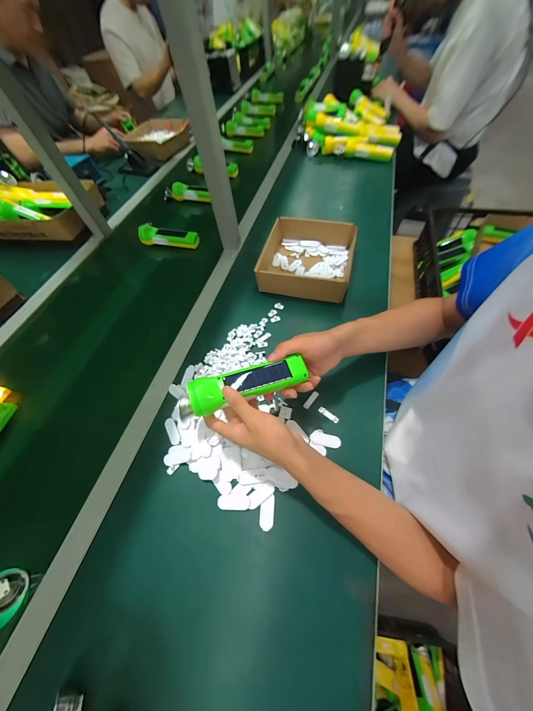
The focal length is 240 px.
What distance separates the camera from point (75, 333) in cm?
83.9

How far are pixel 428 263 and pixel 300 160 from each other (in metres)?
0.65

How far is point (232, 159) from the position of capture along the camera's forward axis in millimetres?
1068

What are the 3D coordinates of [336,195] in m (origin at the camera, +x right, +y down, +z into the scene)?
(0.242, -0.551, 0.839)

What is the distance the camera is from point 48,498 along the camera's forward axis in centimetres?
38.1

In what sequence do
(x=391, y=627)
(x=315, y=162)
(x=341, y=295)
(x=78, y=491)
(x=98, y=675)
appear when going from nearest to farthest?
(x=98, y=675), (x=78, y=491), (x=341, y=295), (x=391, y=627), (x=315, y=162)

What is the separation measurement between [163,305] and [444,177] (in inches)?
64.34

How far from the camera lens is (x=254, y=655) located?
29.9 cm

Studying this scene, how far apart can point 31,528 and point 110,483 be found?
4.68 inches

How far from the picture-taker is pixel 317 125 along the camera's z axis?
1014 mm

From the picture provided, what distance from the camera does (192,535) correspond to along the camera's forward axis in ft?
1.20

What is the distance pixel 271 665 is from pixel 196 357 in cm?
45.3

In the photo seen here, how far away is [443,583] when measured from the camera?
0.27 metres

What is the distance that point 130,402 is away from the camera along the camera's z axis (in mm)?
902

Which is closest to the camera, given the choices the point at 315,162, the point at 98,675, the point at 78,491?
the point at 98,675

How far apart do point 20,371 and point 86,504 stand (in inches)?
24.65

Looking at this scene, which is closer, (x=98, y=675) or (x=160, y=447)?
(x=98, y=675)

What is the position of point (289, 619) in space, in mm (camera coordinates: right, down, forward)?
(30, 340, 313)

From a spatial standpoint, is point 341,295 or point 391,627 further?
point 391,627

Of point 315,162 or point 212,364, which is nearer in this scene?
point 212,364

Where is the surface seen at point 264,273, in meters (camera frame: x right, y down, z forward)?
(-0.003, -0.181, 0.539)

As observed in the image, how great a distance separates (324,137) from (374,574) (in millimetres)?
1374

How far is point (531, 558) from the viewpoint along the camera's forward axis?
18.4 cm
